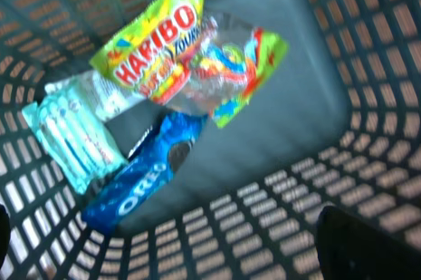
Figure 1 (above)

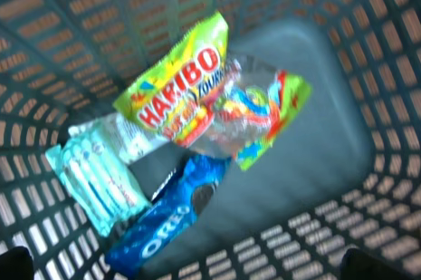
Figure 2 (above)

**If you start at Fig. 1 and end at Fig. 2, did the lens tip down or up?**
up

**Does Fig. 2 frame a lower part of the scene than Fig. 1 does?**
no

